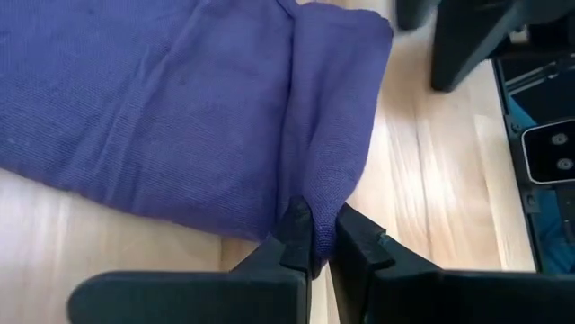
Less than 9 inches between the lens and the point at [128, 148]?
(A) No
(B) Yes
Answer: (B) Yes
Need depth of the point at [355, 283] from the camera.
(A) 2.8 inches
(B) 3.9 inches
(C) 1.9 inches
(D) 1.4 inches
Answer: (A) 2.8 inches
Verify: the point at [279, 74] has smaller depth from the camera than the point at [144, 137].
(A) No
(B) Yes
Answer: (A) No
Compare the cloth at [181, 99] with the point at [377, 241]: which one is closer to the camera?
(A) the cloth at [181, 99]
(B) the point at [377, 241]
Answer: (B) the point at [377, 241]
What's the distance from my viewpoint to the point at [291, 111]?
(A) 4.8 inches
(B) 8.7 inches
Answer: (A) 4.8 inches
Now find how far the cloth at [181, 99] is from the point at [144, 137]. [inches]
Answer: 0.9 inches
